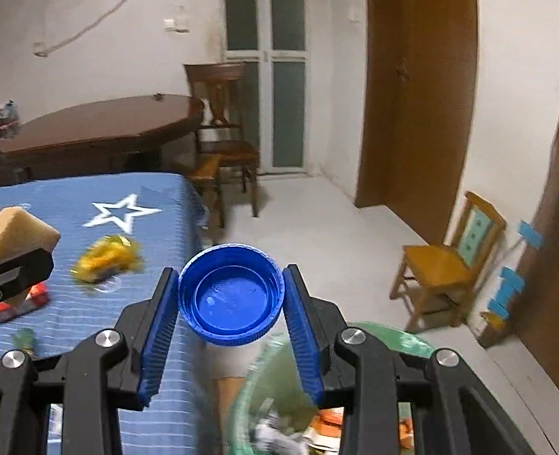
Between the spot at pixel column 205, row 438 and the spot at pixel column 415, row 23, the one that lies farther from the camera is the spot at pixel column 415, row 23.
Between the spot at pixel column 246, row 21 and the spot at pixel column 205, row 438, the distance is 2.3 meters.
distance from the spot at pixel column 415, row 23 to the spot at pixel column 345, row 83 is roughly 0.7 meters
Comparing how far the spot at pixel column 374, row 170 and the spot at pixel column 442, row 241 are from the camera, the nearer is the spot at pixel column 442, row 241.
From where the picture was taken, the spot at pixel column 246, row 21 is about 1.9 meters away.
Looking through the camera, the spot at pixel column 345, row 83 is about 2.0 meters away.
